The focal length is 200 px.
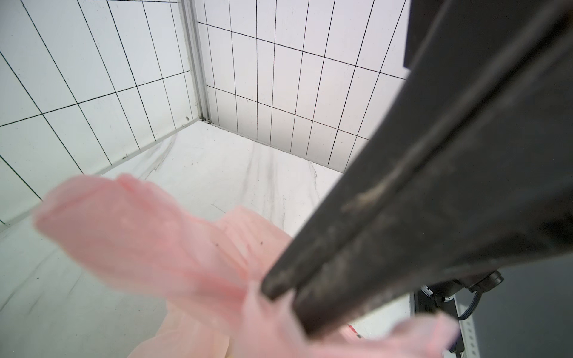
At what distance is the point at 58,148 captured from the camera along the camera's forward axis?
0.40m

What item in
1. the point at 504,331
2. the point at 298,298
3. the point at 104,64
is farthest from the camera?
the point at 104,64

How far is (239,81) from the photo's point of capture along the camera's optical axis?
0.63 metres

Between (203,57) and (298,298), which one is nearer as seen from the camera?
(298,298)

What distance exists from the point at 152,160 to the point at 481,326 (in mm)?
769

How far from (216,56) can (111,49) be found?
257 millimetres

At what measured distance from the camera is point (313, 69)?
0.54m

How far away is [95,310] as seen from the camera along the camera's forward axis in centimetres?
28.3

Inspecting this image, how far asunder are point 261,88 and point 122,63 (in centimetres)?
33.4

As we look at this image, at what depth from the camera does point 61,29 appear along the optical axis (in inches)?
14.08

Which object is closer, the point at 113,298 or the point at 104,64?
the point at 113,298

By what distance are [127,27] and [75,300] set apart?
50.9cm

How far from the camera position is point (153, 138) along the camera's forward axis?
0.59 metres

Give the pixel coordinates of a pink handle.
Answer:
[139,242]

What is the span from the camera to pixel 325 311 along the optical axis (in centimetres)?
6.2

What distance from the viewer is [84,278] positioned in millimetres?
307

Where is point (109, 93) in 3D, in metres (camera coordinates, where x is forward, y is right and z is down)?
(0.454, -0.423, -0.182)

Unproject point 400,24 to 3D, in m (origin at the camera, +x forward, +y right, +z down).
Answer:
(0.436, 0.228, -0.316)
